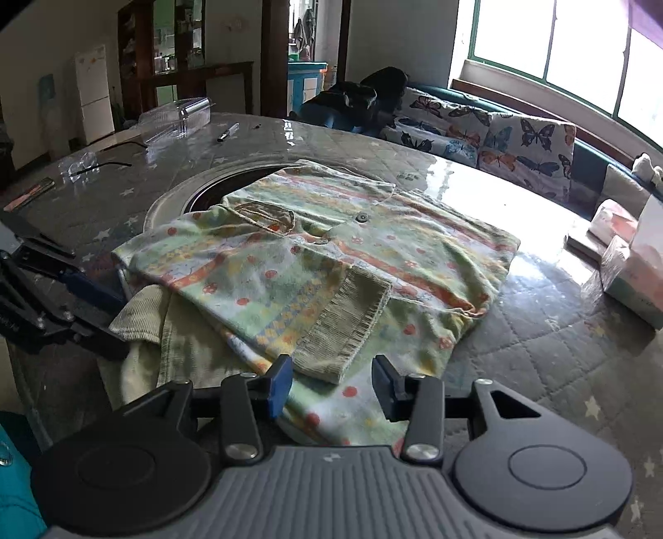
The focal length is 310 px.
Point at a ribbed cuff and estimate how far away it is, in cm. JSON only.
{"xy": [344, 328], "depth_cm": 20.9}
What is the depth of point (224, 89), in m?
2.433
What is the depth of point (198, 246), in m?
0.262
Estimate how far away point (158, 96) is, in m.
3.028
